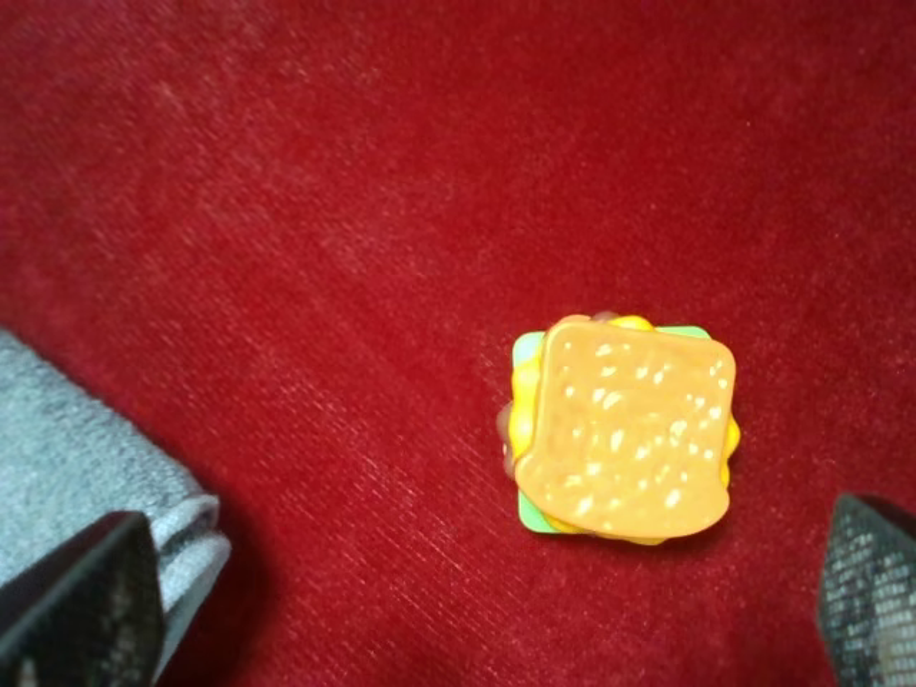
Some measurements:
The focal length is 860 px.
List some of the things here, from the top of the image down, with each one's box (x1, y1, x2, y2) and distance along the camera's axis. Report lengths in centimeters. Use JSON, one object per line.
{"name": "toy sandwich", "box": [502, 316, 740, 544], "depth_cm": 20.8}
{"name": "gray towel", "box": [0, 329, 230, 673], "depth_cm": 19.3}

